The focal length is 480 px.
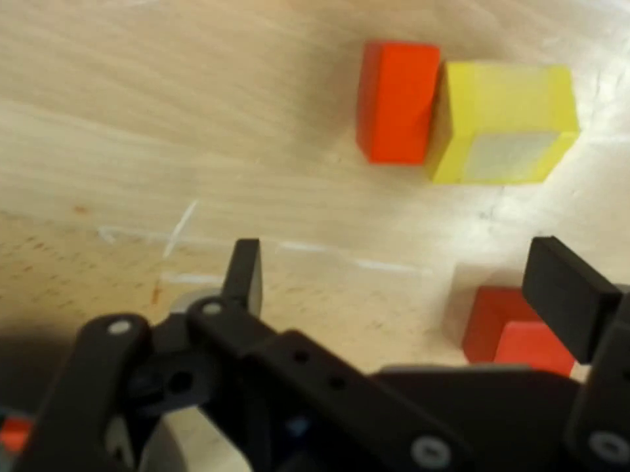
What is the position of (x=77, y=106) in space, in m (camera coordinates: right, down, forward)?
(-0.089, -0.049, 0.182)

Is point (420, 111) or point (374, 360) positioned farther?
point (374, 360)

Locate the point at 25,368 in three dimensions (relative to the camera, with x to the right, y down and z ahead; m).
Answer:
(-0.111, 0.051, 0.186)

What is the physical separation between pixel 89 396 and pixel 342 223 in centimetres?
13.2

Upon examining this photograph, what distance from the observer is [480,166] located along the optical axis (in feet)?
0.515

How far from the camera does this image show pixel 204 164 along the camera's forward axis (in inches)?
7.52

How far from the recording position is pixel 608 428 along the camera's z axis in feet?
0.226

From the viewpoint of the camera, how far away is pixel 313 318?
0.715 ft

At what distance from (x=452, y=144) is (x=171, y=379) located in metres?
0.104

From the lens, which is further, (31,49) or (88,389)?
(31,49)

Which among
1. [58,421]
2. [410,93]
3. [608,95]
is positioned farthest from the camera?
[608,95]

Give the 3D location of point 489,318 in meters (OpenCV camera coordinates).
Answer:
(0.074, 0.035, 0.204)

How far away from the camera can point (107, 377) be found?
0.090 meters

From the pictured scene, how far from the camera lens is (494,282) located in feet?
0.710

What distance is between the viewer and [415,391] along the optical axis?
0.283 feet

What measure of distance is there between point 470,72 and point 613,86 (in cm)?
7.8

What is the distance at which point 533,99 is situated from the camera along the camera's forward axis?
149 mm

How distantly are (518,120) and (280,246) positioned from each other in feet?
0.341

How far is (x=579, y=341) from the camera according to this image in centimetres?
13.1

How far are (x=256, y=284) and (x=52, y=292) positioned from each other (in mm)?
116

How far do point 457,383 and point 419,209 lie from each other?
119 millimetres

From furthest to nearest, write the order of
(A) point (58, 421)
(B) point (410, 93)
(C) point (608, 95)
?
1. (C) point (608, 95)
2. (B) point (410, 93)
3. (A) point (58, 421)
